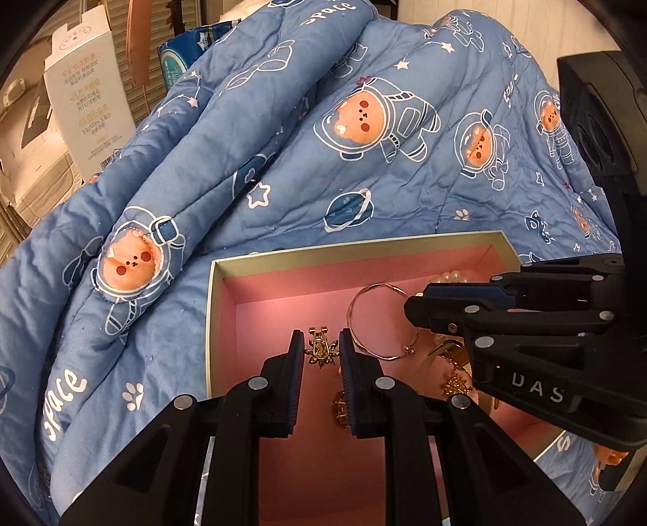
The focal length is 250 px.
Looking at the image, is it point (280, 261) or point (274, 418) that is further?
point (280, 261)

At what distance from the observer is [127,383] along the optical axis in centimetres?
11.1

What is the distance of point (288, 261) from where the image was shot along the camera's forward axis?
5.29 inches

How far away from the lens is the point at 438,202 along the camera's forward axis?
0.22 m

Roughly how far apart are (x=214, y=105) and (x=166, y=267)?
11.9cm

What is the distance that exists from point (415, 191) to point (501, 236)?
96 mm

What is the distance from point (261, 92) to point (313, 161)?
6.8 cm

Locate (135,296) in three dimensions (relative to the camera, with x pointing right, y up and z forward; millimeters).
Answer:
(-120, -15, 125)

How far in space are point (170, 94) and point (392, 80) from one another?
0.733ft

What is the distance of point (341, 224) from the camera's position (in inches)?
8.16

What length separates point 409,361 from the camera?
0.14 m

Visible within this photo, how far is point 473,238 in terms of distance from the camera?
0.492 feet

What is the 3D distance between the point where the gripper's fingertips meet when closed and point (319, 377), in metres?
0.03

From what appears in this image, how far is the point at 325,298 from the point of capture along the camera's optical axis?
16.7cm

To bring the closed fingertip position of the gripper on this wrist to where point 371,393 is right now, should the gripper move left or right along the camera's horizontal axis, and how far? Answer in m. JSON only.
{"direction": "right", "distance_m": 0.017}

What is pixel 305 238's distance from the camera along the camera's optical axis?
0.20 m

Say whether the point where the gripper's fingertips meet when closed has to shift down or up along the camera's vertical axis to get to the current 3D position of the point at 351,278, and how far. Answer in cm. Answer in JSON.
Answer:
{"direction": "up", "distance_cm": 3.1}

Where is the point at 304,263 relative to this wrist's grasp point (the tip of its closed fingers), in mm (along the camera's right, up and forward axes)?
(-10, 40, 8)

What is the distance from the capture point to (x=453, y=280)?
0.575 ft

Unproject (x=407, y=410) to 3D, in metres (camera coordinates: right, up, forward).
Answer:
(0.025, -0.042, 0.064)

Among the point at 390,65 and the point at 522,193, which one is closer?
the point at 390,65

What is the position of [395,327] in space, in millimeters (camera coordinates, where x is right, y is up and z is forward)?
(48, -37, 156)

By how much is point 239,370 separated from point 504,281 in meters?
0.16

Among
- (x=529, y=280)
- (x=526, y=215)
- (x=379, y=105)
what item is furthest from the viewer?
(x=526, y=215)

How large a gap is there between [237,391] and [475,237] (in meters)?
0.17

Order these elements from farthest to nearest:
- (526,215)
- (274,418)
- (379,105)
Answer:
(526,215), (379,105), (274,418)

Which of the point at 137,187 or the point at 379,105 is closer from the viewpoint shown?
the point at 137,187
